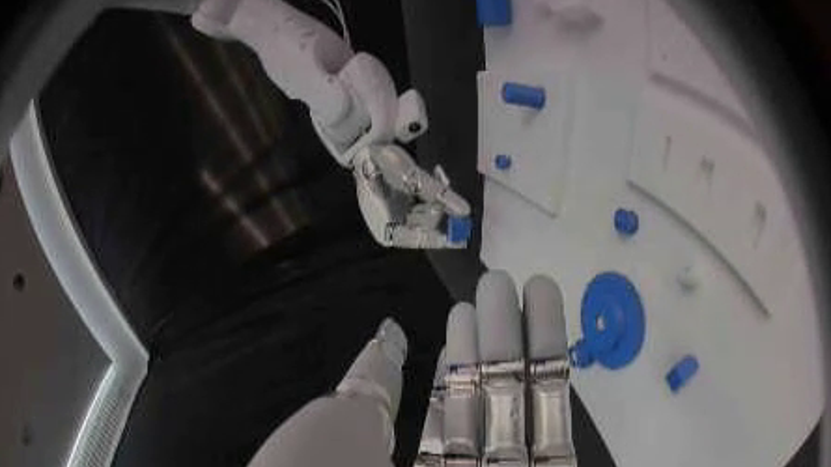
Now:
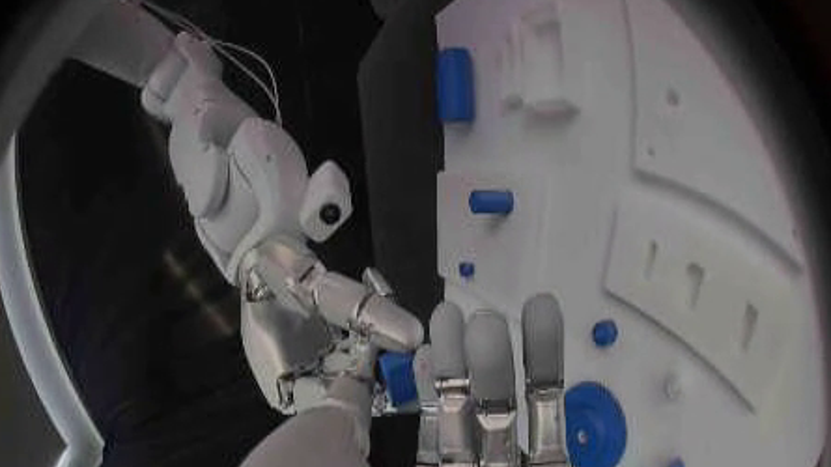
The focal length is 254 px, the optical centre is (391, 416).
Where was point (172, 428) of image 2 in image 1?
[214, 333]
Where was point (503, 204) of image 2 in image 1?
[535, 99]
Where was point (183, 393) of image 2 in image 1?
[225, 299]
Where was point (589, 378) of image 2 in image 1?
[610, 267]
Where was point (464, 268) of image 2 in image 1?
[500, 160]
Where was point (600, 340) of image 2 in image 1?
[621, 229]
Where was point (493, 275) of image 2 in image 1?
[527, 167]
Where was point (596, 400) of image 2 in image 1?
[616, 289]
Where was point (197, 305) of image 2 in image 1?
[236, 214]
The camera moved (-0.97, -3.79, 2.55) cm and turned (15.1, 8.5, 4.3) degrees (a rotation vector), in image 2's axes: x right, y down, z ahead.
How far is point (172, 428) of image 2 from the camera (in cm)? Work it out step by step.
In image 1: (214, 333)
Lens distortion: too large to triangulate
Depth ≈ 102.2 cm
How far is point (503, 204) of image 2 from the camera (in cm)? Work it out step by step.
In image 1: (535, 99)
Lens distortion: too large to triangulate
Depth ≈ 15.9 cm
